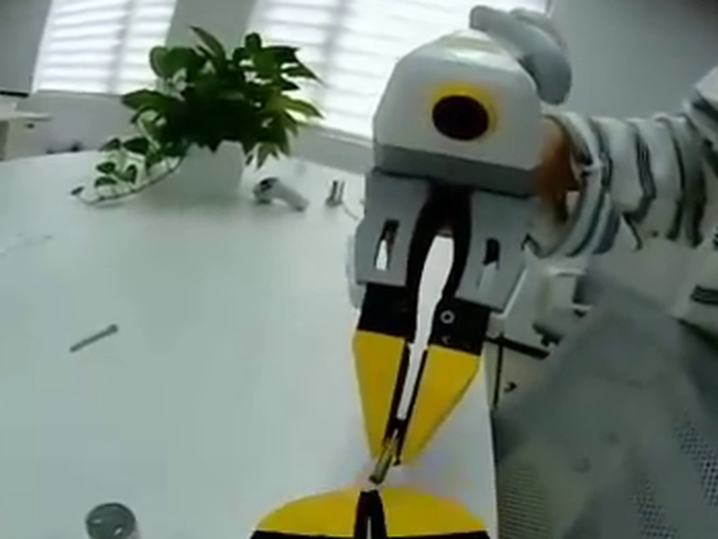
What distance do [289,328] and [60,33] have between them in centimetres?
407.1

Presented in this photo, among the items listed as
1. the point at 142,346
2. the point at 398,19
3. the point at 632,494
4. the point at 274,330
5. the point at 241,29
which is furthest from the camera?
the point at 241,29

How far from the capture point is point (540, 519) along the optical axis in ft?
0.83

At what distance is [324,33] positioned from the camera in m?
2.31

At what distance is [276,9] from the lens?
2.32m

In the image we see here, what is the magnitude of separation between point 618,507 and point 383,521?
22.7 centimetres

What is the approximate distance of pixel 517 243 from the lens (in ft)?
0.60

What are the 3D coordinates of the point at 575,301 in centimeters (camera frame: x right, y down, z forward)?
(96.1, 13.1, 175.8)

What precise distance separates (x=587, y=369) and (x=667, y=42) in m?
2.60

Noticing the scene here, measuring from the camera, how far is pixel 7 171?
2.448 ft

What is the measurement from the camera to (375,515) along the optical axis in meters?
0.10

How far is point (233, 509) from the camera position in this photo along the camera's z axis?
0.20 metres

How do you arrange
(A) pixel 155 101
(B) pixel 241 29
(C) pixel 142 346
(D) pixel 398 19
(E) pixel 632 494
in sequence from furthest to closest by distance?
1. (B) pixel 241 29
2. (D) pixel 398 19
3. (A) pixel 155 101
4. (C) pixel 142 346
5. (E) pixel 632 494

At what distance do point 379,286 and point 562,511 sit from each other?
22.3 cm

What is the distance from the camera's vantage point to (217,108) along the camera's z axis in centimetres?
76.5

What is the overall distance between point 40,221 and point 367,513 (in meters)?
0.66

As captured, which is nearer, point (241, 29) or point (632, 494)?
point (632, 494)

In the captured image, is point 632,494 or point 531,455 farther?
point 531,455

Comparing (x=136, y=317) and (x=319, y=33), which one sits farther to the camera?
(x=319, y=33)

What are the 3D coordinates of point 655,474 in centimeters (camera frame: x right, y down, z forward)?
(18.9, 12.7, 20.5)

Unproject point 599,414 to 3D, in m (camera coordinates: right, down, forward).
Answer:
(0.178, 0.105, 0.272)

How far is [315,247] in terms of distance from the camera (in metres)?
0.71

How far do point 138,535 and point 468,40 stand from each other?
0.767 ft
